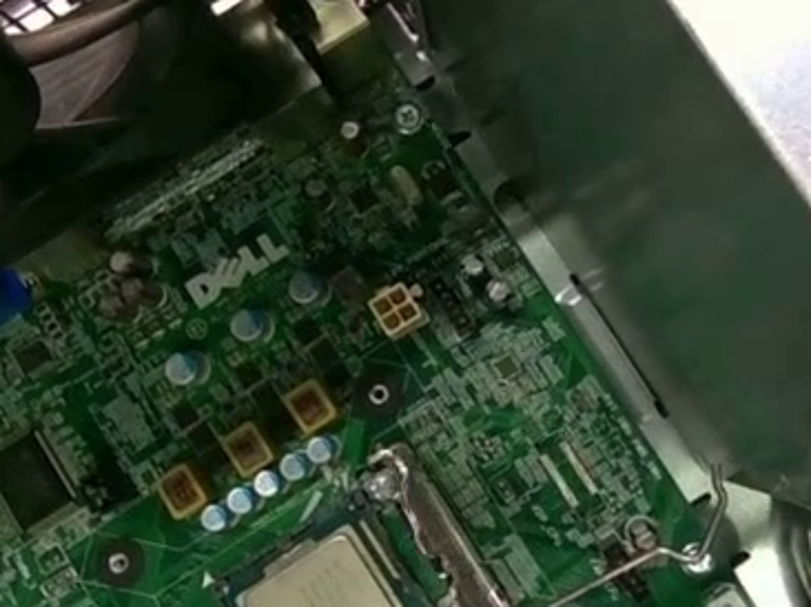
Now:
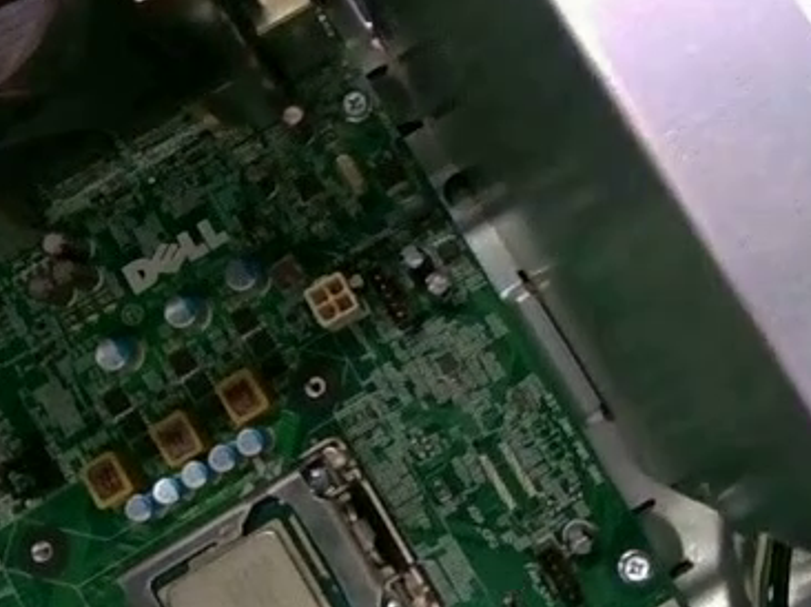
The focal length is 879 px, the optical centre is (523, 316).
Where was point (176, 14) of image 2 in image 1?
[237, 36]
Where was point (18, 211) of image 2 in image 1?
[87, 233]
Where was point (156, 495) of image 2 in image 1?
[229, 504]
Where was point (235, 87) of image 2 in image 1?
[296, 104]
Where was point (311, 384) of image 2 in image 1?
[374, 391]
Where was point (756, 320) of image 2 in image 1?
out of view
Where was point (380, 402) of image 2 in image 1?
[442, 407]
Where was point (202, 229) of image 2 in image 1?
[262, 243]
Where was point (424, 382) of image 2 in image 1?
[485, 386]
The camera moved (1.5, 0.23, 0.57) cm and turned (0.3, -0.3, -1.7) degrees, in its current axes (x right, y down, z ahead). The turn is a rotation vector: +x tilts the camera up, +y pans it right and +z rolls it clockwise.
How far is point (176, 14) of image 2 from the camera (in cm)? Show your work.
In image 1: (237, 36)
Lens distortion: small
With the camera's turn undone = (237, 36) rotated by (-0.3, 0.3, 1.7) degrees = (251, 33)
Disparity in x = 251 - 176 = 75 px
Pixels from centre = 251 - 523 = -272 px
Depth = (focal length × move right - pixels from centre × move ahead) / disparity = (879 × 1.5 - (-272) × 0.57) / 75 = (1318.5 - (-155.04)) / 75 = 1473.54 / 75 = 19.6 cm
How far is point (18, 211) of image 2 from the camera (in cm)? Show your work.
In image 1: (87, 233)
Lens distortion: small
With the camera's turn undone = (87, 233) rotated by (-0.3, 0.3, 1.7) degrees = (96, 225)
Disparity in x = 96 - 18 = 78 px
Pixels from centre = 96 - 523 = -427 px
Depth = (focal length × move right - pixels from centre × move ahead) / disparity = (879 × 1.5 - (-427) × 0.57) / 78 = (1318.5 - (-243.39)) / 78 = 1561.89 / 78 = 20.0 cm
